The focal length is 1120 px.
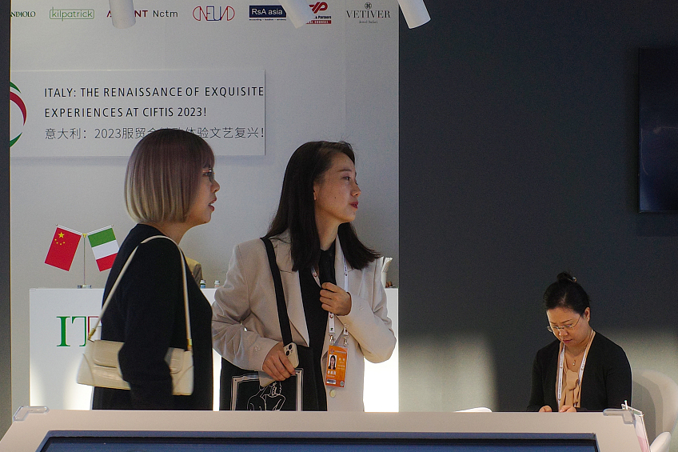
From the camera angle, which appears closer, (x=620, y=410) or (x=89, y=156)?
(x=620, y=410)

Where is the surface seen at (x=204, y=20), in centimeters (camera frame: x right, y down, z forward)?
(-65, -99, 543)

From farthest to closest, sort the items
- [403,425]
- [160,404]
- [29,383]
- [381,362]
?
[29,383]
[381,362]
[160,404]
[403,425]

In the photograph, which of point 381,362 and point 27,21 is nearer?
point 381,362

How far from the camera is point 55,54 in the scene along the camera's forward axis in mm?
5497

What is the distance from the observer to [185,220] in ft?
10.6

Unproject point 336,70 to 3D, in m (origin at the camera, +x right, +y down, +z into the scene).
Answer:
(-0.01, -0.75, 5.36)

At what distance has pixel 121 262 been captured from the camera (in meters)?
3.08

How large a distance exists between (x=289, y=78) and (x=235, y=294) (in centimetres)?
174

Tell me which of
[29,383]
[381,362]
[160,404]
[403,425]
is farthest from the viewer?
[29,383]

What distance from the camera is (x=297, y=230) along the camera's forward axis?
396 cm

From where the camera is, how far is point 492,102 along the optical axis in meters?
5.08

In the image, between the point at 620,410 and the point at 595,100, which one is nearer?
the point at 620,410

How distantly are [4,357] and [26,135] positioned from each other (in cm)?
249

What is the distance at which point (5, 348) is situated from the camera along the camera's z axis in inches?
126

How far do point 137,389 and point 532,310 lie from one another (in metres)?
2.56

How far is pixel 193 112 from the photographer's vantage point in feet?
17.8

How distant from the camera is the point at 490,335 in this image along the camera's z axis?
5.12m

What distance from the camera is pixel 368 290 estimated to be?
406 cm

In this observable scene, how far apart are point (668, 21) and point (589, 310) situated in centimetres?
141

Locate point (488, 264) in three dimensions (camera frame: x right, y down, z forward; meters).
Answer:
(0.69, 0.18, 5.11)

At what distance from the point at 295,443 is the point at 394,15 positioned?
402cm

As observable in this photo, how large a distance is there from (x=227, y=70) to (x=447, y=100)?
3.58ft
